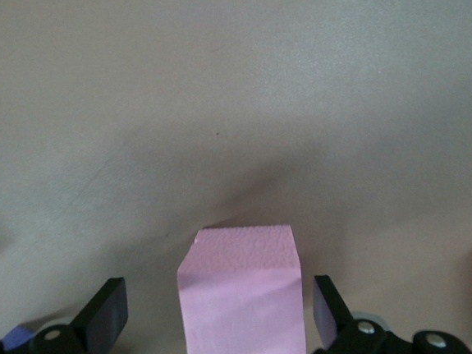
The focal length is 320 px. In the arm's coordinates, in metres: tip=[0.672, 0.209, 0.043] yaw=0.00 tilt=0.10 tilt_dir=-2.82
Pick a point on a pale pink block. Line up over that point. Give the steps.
Pale pink block: at (238, 273)
Going straight down, the gripper lands at: (220, 280)
Offset right in the image ≈ 0.011 m
Offset up in the image ≈ 0.013 m
Image right, in the arm's axes = (cos(yaw), sin(yaw)) = (cos(0.00), sin(0.00)) = (1.000, 0.000)
Image up, in the arm's axes = (-sin(yaw), cos(yaw)) = (0.000, 1.000)
Move = offset right × image right + offset up × image up = 0.011 × (1.000, 0.000) + 0.013 × (0.000, 1.000) = (0.011, 0.013) m
Target = tip + move = (0.672, 0.209) + (0.011, 0.013) = (0.683, 0.222) m
Length of the move = √(0.011² + 0.013²) = 0.017 m
Lined up to begin with (within 0.02 m)? 0.017 < 0.02, so yes
